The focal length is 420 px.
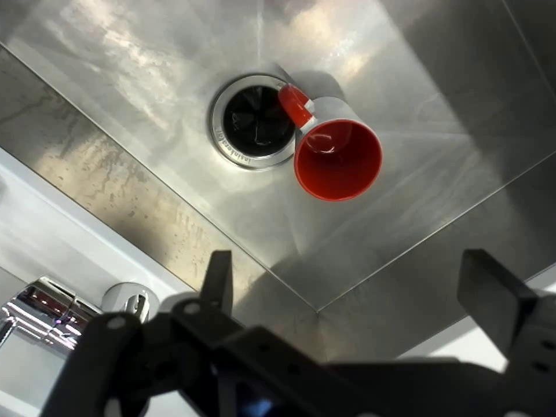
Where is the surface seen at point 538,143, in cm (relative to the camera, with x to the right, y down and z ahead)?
(32.9, -8.1, 54.5)

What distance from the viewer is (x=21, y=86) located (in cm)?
42.8

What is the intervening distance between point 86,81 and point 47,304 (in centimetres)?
26.4

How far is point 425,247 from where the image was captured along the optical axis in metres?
0.602

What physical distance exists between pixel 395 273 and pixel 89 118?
0.452 metres

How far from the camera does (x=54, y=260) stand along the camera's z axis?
37.5 centimetres

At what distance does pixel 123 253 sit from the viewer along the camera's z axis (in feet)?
1.270

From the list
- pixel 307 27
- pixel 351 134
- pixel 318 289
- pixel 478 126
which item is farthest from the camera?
pixel 318 289

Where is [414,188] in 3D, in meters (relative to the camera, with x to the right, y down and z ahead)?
(0.181, -0.026, 0.570)

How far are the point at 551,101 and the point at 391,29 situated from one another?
22.0 centimetres

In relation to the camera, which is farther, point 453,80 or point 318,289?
point 318,289

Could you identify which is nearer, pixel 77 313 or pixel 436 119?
pixel 77 313

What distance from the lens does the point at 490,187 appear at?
1.884 ft

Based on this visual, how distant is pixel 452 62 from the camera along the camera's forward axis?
48.3cm

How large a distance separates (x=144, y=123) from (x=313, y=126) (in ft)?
0.705

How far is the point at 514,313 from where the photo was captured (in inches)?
5.00

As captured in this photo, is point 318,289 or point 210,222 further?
point 318,289

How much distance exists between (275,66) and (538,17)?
0.269m

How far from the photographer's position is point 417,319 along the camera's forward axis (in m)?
0.531

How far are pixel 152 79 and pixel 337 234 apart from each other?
0.317 metres

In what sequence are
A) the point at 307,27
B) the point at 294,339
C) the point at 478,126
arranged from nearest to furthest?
the point at 307,27 → the point at 478,126 → the point at 294,339

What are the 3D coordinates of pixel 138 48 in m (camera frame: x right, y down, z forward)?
(-0.151, -0.172, 0.456)

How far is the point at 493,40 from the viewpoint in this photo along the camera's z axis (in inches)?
18.60
